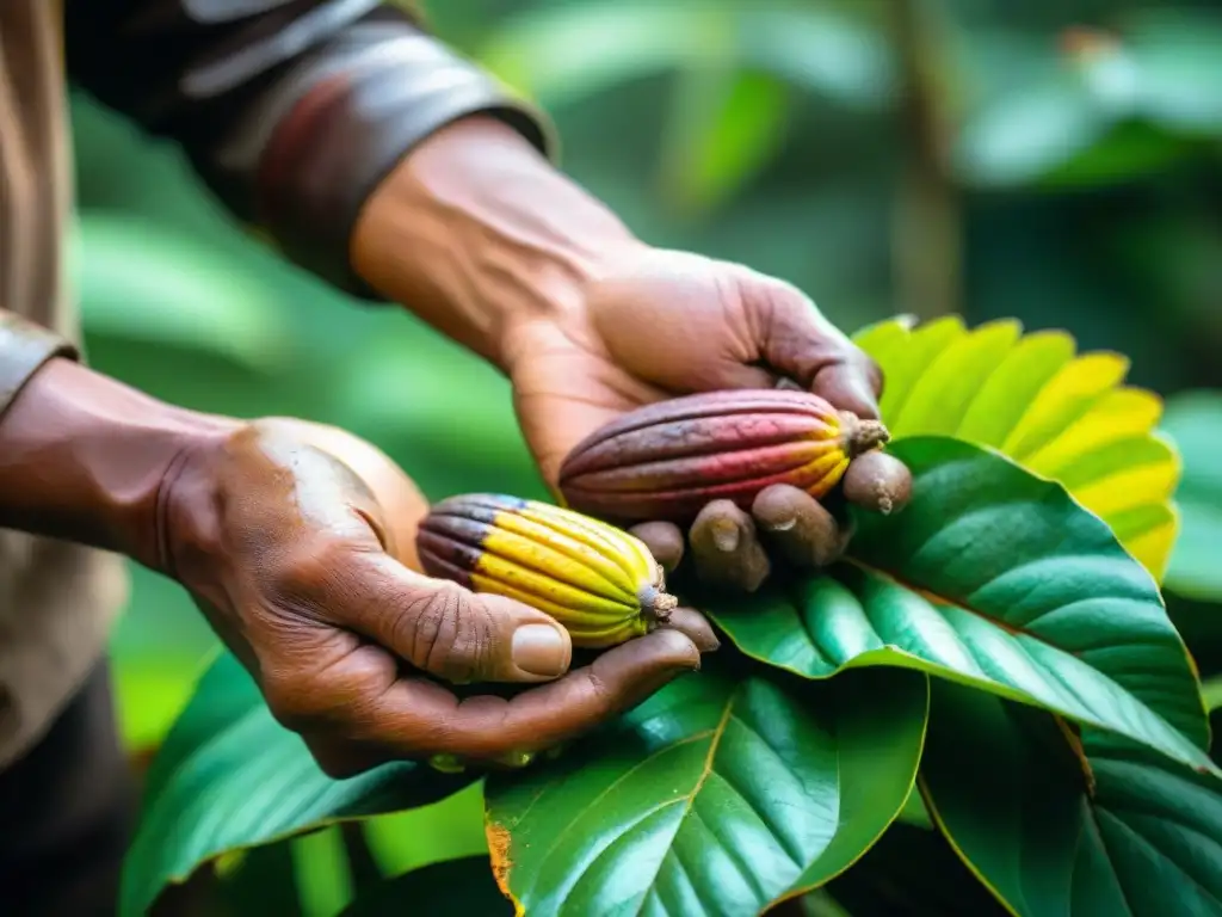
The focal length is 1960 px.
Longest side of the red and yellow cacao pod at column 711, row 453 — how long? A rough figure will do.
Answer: 124 mm
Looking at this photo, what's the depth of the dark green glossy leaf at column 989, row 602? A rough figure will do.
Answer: 721 mm
